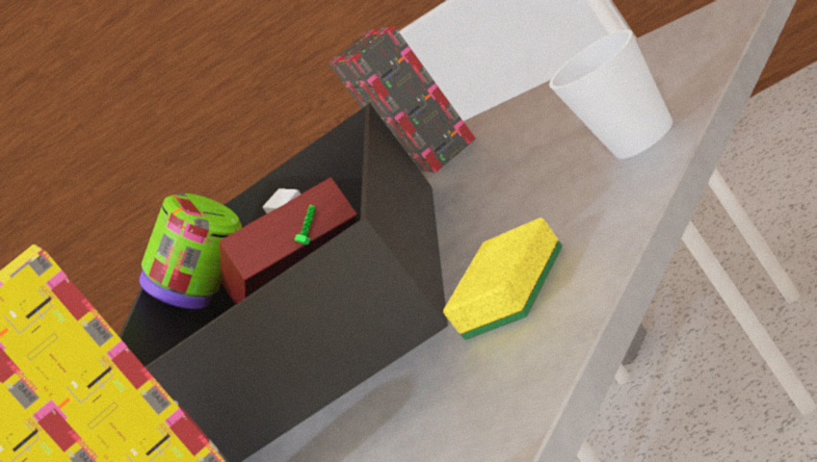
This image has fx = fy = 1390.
Verify: pixel x=326, y=6 has smaller depth from the camera than the jar at x=187, y=250. Reply YES or NO.
NO
How far does the box at x=276, y=238 lie from the point of view of this shot? Measure in meters. Just the number.
1.39
What's the distance from my viewpoint to the bolt at x=306, y=226? Measure in meters. Just the number.
1.38
Compared with pixel x=313, y=408, is pixel x=414, y=118 closer to the camera? Reply YES or NO.
NO
What's the distance from my viewpoint to the sponge at x=503, y=279? Measure in meters. Just the number.
1.10
What distance is there between the bolt at x=306, y=226 and the sponge at x=503, y=279? Measure in meters. Just the number.
0.34
From where this photo was taken, how far away is pixel x=139, y=317? Measure in meters. Just the number.
1.41
Give the depth of pixel x=400, y=328 relative to the camera. Measure in meters. Just the number.
1.18
